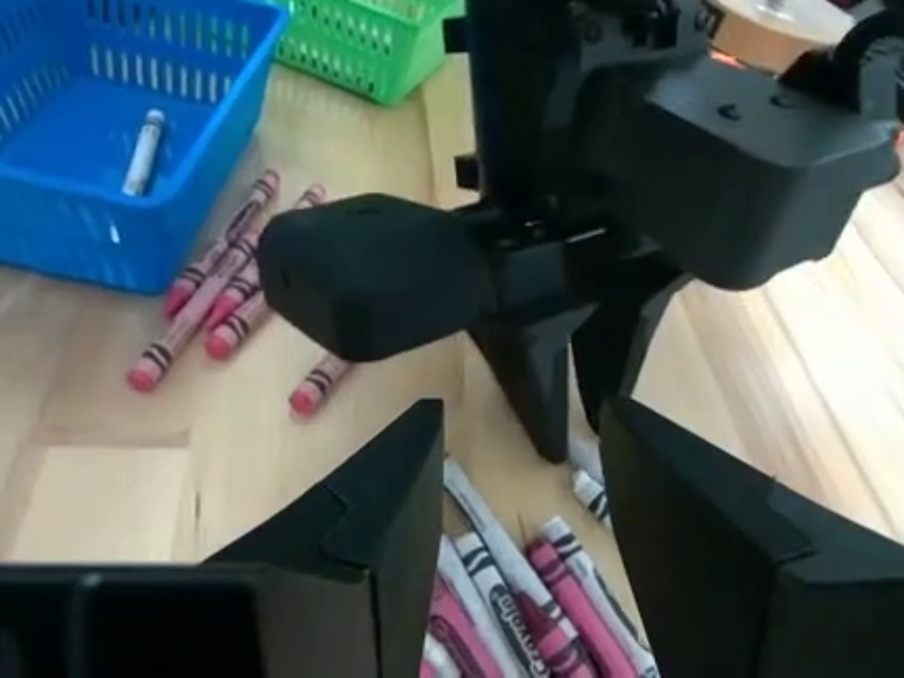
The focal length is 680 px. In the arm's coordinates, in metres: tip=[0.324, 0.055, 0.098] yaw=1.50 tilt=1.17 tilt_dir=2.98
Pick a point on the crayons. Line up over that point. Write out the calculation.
Crayons: at (511, 570)
Going straight down, the gripper lands at: (420, 661)
Offset right in the picture: about 0.025 m
Offset up in the picture: about 0.025 m
Picture right, in the arm's axes = (cos(yaw), sin(yaw)) = (cos(1.50), sin(1.50)) = (0.071, 0.997)
Picture up, in the arm's axes = (-sin(yaw), cos(yaw)) = (-0.997, 0.071)
Move = offset right * picture right + offset up * picture up = 0.025 * (0.071, 0.997) + 0.025 * (-0.997, 0.071) = (-0.023, 0.027) m
Target = tip + move = (0.324, 0.055) + (-0.023, 0.027) = (0.301, 0.082) m
Length of the move = sqrt((-0.023)^2 + 0.027^2) = 0.035 m
Lined up already (within 0.02 m)? 0.035 >= 0.02, so no
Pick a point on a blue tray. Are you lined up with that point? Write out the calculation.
Blue tray: at (34, 116)
Going straight down, the gripper lands at: (420, 661)
Offset right in the picture: about -0.187 m
Offset up in the picture: about 0.206 m
Picture right, in the arm's axes = (cos(yaw), sin(yaw)) = (cos(1.50), sin(1.50)) = (0.071, 0.997)
Picture up, in the arm's axes = (-sin(yaw), cos(yaw)) = (-0.997, 0.071)
Move = offset right * picture right + offset up * picture up = -0.187 * (0.071, 0.997) + 0.206 * (-0.997, 0.071) = (-0.219, -0.172) m
Target = tip + move = (0.324, 0.055) + (-0.219, -0.172) = (0.105, -0.117) m
Length of the move = sqrt((-0.219)^2 + (-0.172)^2) = 0.278 m
Lined up (within 0.02 m)? 0.278 >= 0.02, so no
